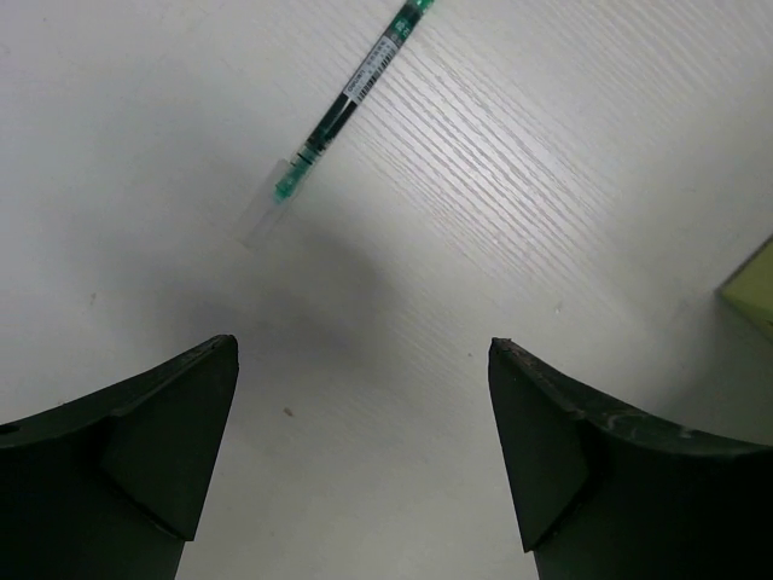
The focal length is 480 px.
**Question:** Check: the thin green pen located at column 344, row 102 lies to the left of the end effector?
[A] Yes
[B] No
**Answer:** A

